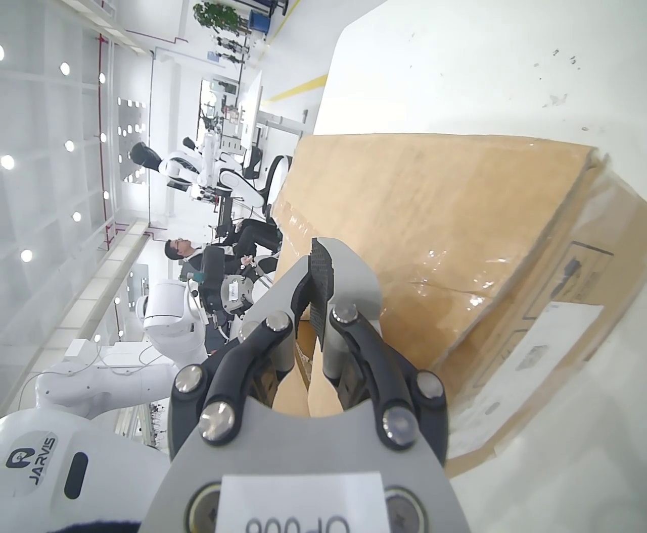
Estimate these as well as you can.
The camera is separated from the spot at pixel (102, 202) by 599.1 cm.
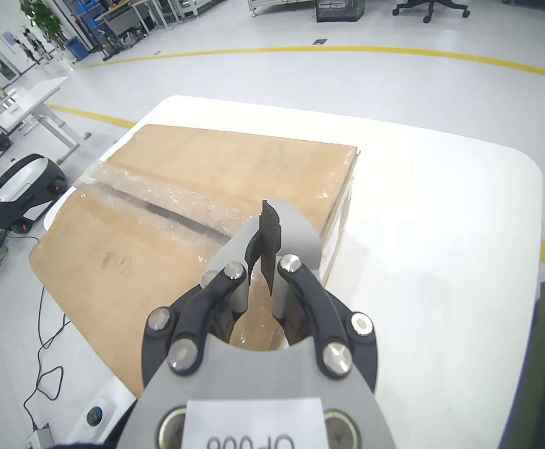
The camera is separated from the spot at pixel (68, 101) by 308.0 cm.
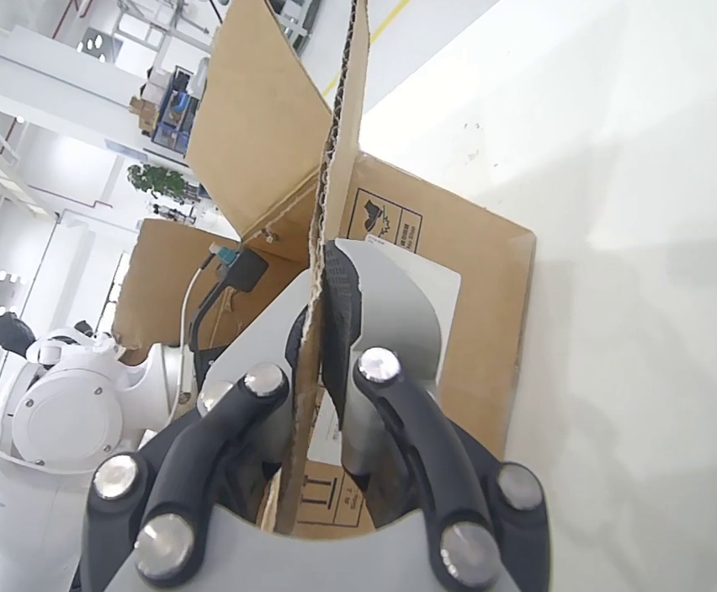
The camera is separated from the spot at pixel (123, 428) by 30.1 cm.
